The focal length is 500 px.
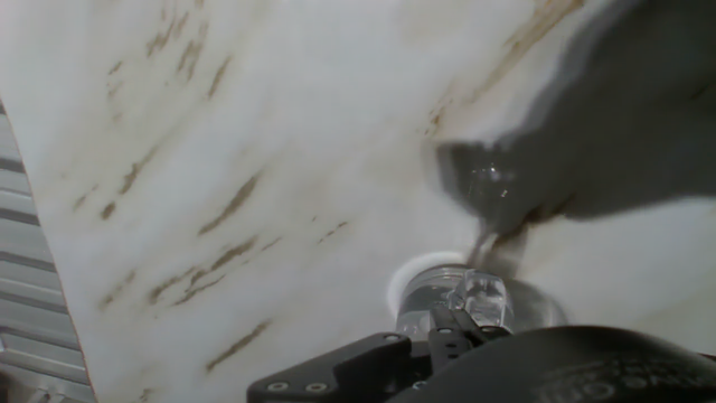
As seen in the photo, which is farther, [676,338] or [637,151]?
[676,338]

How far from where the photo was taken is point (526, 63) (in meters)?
0.249

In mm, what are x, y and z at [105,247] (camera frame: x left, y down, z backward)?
(189, 32, -370)

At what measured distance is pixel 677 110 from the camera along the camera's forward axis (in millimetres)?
247

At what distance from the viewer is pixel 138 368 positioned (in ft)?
1.430

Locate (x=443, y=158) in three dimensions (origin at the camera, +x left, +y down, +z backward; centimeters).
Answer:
(-4.4, -2.5, -28.3)

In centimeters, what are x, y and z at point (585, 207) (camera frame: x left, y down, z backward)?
(-12.3, 0.2, -28.2)

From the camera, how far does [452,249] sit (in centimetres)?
31.3

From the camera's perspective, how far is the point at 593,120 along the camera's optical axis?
0.257 meters

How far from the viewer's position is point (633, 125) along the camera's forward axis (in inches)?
10.02

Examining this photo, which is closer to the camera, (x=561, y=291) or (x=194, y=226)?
(x=561, y=291)

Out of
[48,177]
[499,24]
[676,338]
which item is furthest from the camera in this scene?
[48,177]

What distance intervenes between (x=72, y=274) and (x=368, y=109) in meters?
0.277

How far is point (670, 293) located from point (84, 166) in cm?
37.5

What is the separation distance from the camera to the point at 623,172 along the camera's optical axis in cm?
26.8

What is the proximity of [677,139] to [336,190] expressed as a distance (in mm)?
183

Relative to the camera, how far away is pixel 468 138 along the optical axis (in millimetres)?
274

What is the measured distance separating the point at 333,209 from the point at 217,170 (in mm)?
77

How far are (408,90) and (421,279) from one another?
121 mm

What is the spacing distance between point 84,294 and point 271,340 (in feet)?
0.506

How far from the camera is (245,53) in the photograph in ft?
0.900

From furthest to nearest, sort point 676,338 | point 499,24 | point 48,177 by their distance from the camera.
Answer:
point 48,177, point 676,338, point 499,24

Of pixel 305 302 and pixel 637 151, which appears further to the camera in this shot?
pixel 305 302
